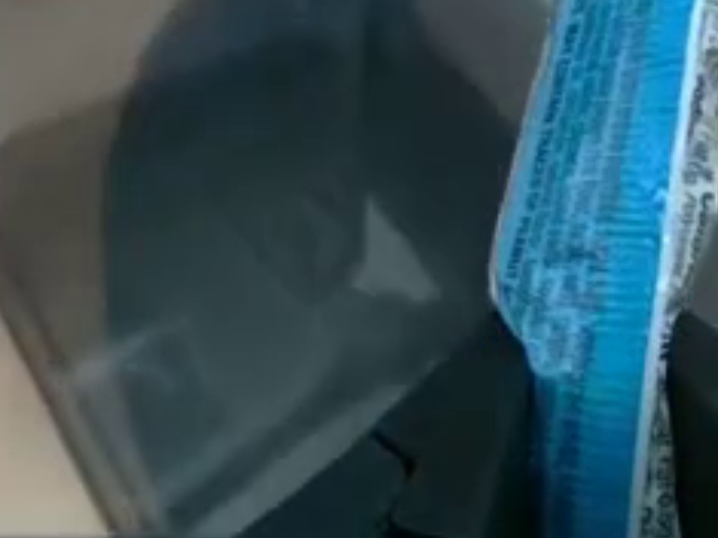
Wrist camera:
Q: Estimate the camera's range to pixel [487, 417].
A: 3.1 inches
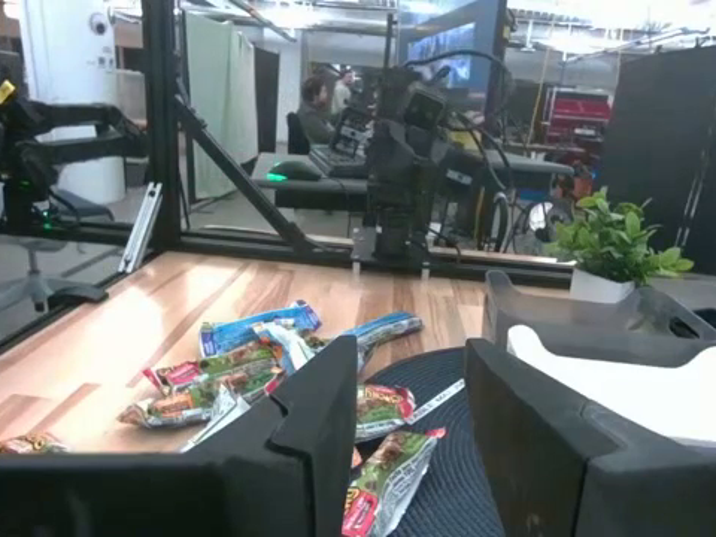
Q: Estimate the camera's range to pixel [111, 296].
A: 23.5 inches
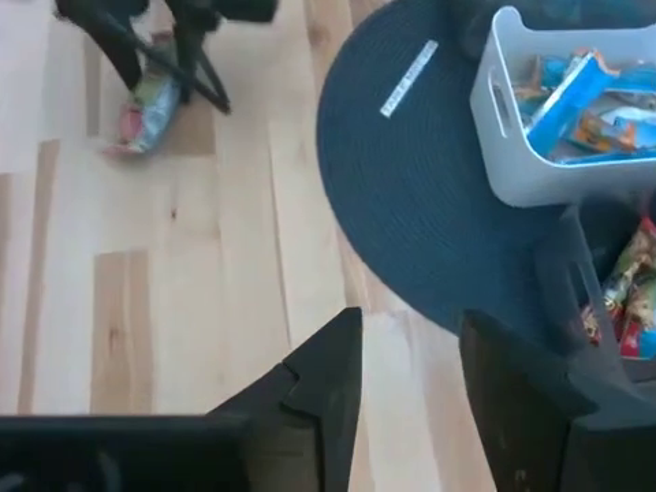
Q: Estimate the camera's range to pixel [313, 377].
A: 2.8 inches
